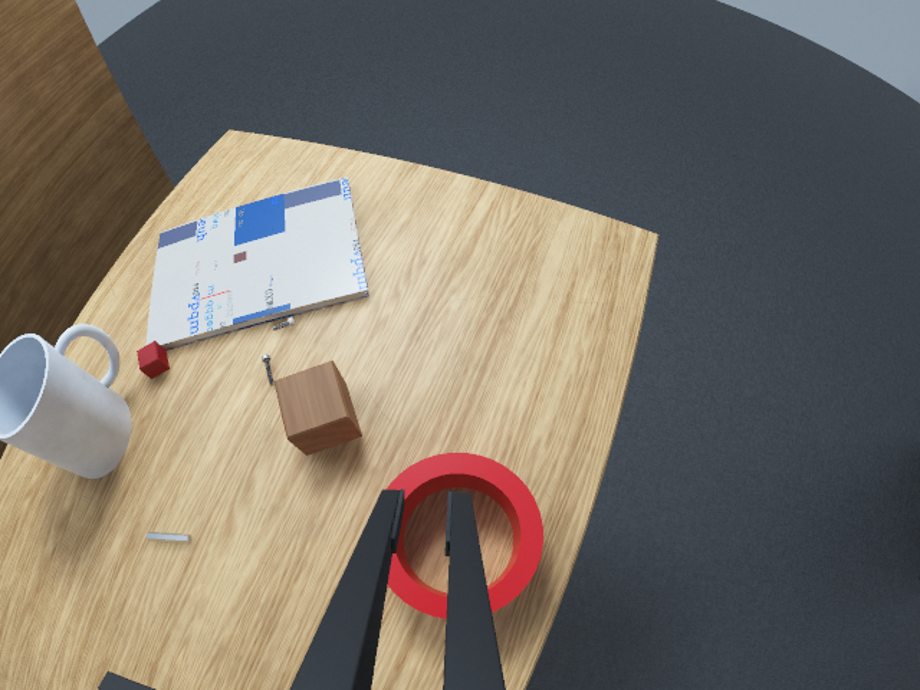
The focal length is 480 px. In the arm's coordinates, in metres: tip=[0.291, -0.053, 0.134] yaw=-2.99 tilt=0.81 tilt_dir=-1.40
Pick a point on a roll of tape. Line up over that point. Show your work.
Roll of tape: pixel (486, 483)
Where the gripper would land if it went straight down: (447, 537)
Gap right in the picture ≈ 0.025 m
Gap up in the picture ≈ 0.032 m
Picture right, in the arm's axes = (cos(yaw), sin(yaw)) = (cos(-2.99), sin(-2.99)) = (-0.989, -0.151)
Picture up, in the arm's axes = (-sin(yaw), cos(yaw)) = (0.151, -0.989)
Move = gap right × picture right + gap up × picture up = 0.025 × (-0.989, -0.151) + 0.032 × (0.151, -0.989) = (-0.020, -0.035) m
New position = tip + move = (0.291, -0.053) + (-0.020, -0.035) = (0.271, -0.088) m
Length of the move = √((-0.020)² + (-0.035)²) = 0.040 m
Lined up before moving (within 0.02 m)? 0.040 ≥ 0.02, so no
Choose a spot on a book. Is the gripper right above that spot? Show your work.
Book: pixel (256, 265)
Where the gripper would land if it went straight down: (447, 537)
Gap right in the picture ≈ -0.185 m
Gap up in the picture ≈ 0.221 m
Picture right, in the arm's axes = (cos(yaw), sin(yaw)) = (cos(-2.99), sin(-2.99)) = (-0.989, -0.151)
Picture up, in the arm's axes = (-sin(yaw), cos(yaw)) = (0.151, -0.989)
Move = gap right × picture right + gap up × picture up = -0.185 × (-0.989, -0.151) + 0.221 × (0.151, -0.989) = (0.216, -0.191) m
New position = tip + move = (0.291, -0.053) + (0.216, -0.191) = (0.507, -0.244) m
Length of the move = √(0.216² + (-0.191)²) = 0.288 m
Lined up (within 0.02 m)? 0.288 ≥ 0.02, so no
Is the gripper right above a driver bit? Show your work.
Driver bit: pixel (170, 538)
Where the gripper would land if it went straight down: (447, 537)
Gap right in the picture ≈ -0.212 m
Gap up in the picture ≈ -0.026 m
Picture right, in the arm's axes = (cos(yaw), sin(yaw)) = (cos(-2.99), sin(-2.99)) = (-0.989, -0.151)
Picture up, in the arm's axes = (-sin(yaw), cos(yaw)) = (0.151, -0.989)
Move = gap right × picture right + gap up × picture up = -0.212 × (-0.989, -0.151) + (-0.026) × (0.151, -0.989) = (0.206, 0.058) m
New position = tip + move = (0.291, -0.053) + (0.206, 0.058) = (0.497, 0.005) m
Length of the move = √(0.206² + 0.058²) = 0.214 m
Lined up (within 0.02 m)? 0.214 ≥ 0.02, so no
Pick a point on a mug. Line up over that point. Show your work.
Mug: pixel (65, 406)
Where the gripper would land if it went straight down: (447, 537)
Gap right in the picture ≈ -0.281 m
Gap up in the picture ≈ 0.048 m
Picture right, in the arm's axes = (cos(yaw), sin(yaw)) = (cos(-2.99), sin(-2.99)) = (-0.989, -0.151)
Picture up, in the arm's axes = (-sin(yaw), cos(yaw)) = (0.151, -0.989)
Move = gap right × picture right + gap up × picture up = -0.281 × (-0.989, -0.151) + 0.048 × (0.151, -0.989) = (0.285, -0.005) m
New position = tip + move = (0.291, -0.053) + (0.285, -0.005) = (0.576, -0.058) m
Length of the move = √(0.285² + (-0.005)²) = 0.285 m
Lined up before moving (within 0.02 m)? 0.285 ≥ 0.02, so no
